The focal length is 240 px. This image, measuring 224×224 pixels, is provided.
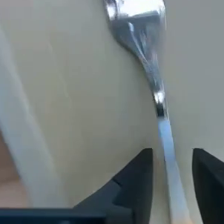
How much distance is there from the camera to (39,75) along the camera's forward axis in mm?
88

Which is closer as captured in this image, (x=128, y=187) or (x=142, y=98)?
(x=128, y=187)

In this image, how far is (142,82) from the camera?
101 mm

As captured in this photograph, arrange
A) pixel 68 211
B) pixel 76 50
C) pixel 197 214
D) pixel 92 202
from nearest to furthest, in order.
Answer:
pixel 68 211 < pixel 92 202 < pixel 76 50 < pixel 197 214

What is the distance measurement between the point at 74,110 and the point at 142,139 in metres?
0.03

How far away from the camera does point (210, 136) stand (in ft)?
0.36

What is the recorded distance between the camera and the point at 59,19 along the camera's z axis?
0.301ft

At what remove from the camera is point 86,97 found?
97mm

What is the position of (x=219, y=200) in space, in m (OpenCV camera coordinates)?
(0.033, 0.028, 0.069)

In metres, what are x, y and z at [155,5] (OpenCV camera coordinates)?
(0.017, -0.042, 0.095)

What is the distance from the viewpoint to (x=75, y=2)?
9.2 centimetres

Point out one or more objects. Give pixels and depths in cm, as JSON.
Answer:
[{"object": "fork", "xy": [135, 16], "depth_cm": 9.4}]

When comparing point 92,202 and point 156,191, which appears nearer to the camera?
point 92,202

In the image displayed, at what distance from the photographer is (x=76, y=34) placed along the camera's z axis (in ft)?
0.31

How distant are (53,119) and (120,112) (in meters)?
0.03

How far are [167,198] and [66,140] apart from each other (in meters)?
0.05

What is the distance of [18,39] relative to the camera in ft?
0.28
